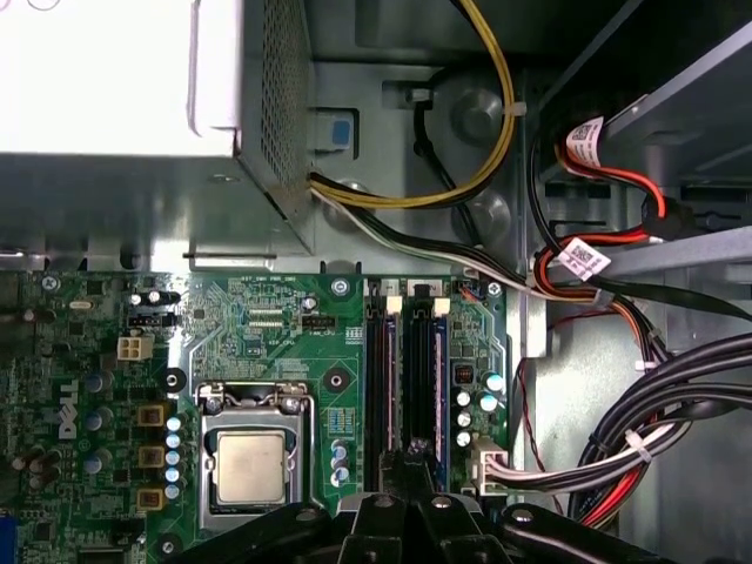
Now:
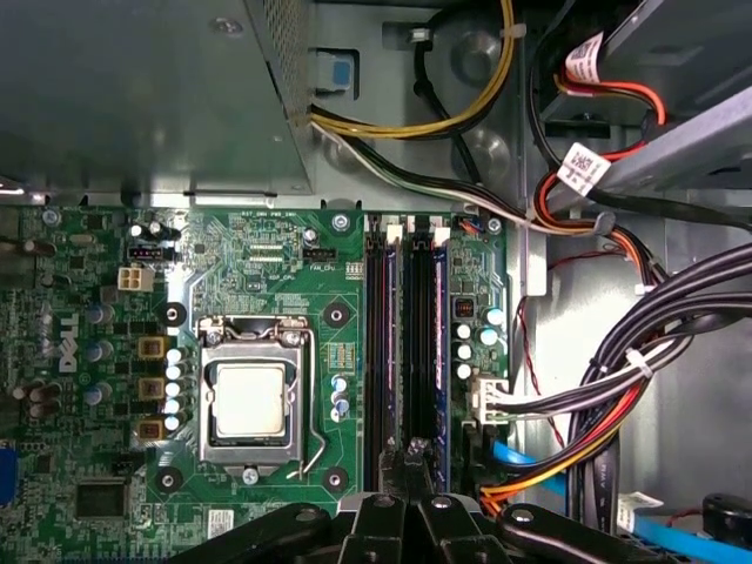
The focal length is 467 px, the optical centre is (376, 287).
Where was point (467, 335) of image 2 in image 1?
[466, 402]
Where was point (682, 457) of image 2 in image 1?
[682, 515]
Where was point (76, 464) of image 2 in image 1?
[76, 531]
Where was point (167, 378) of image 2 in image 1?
[167, 447]
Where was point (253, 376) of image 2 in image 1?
[253, 443]
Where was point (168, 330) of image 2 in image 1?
[168, 396]
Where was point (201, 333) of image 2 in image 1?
[201, 399]
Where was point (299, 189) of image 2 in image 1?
[298, 253]
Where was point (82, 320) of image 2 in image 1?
[82, 386]
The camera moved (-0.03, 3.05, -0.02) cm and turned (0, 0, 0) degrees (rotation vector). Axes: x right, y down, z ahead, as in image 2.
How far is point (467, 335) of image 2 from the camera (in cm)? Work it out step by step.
Match in image 1: (466, 402)
Lens distortion: small
Without the rotation = (466, 402) rotated by (0, 0, 0) degrees = (466, 402)
Parallax in y = 402 − 335 = 67 px
Pixels from centre = 402 − 287 = 115 px
Depth = (focal length × move down − pixels from centre × move ahead) ÷ parallax = (467 × 3.05 − 115 × (-0.02)) ÷ 67 = (1424.35 − (-2.3)) ÷ 67 = 1426.65 ÷ 67 = 21.3 cm
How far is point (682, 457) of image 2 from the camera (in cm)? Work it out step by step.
Match in image 1: (682, 515)
Lens distortion: small
Without the rotation = (682, 515) rotated by (0, 0, 0) degrees = (682, 515)
Parallax in y = 515 − 457 = 58 px
Pixels from centre = 515 − 287 = 228 px
Depth = (focal length × move down − pixels from centre × move ahead) ÷ parallax = (467 × 3.05 − 228 × (-0.02)) ÷ 58 = (1424.35 − (-4.56)) ÷ 58 = 1428.91 ÷ 58 = 24.6 cm
